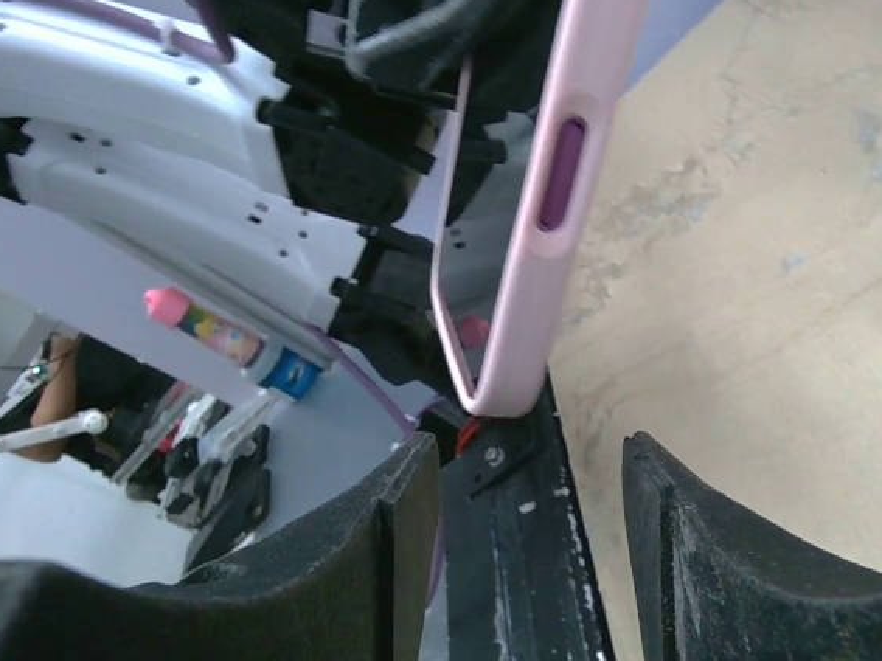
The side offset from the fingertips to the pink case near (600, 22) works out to 1 cm to the right.
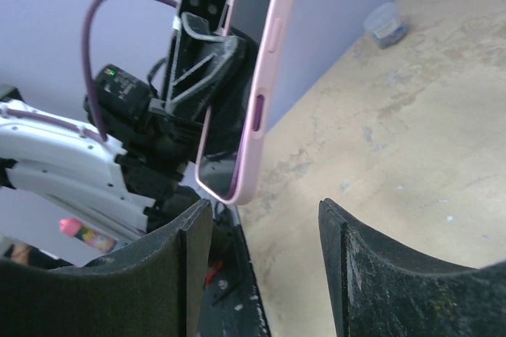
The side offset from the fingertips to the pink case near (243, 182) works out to 1 cm to the left.
